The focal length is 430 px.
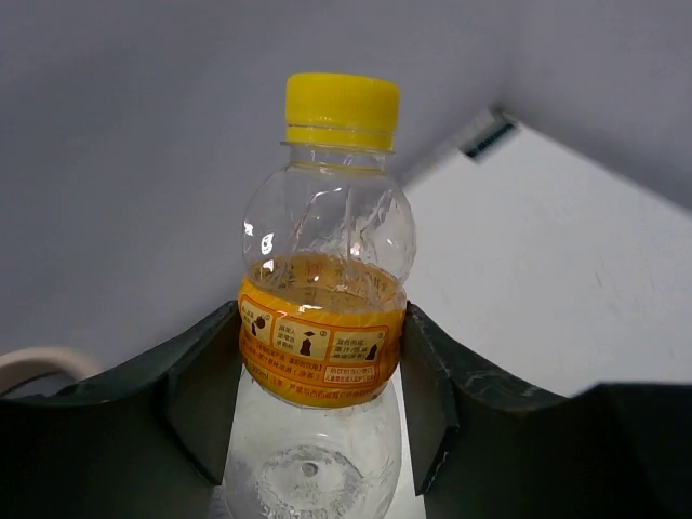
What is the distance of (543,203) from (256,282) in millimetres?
595

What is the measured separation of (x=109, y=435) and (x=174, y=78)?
15.21 inches

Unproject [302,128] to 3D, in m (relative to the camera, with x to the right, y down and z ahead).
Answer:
(-0.009, -0.036, 0.113)

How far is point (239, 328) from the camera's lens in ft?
0.435

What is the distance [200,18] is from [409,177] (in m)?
0.409

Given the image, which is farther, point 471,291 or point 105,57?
point 471,291

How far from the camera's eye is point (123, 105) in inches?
14.37

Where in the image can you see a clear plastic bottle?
(322,324)

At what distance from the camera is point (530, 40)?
640mm

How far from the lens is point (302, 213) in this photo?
0.122 m

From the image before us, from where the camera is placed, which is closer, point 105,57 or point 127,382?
point 127,382

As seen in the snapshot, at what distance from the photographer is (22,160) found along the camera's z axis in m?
0.344

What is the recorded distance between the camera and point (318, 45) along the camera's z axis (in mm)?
447

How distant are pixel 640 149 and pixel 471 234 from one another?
0.274 m

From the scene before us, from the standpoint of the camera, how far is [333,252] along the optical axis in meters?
0.122

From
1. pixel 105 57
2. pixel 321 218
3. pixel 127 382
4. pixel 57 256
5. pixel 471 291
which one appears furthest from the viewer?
pixel 471 291

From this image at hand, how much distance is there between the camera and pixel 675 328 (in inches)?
19.35

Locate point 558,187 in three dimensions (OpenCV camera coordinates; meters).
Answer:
(0.326, -0.112, 0.623)
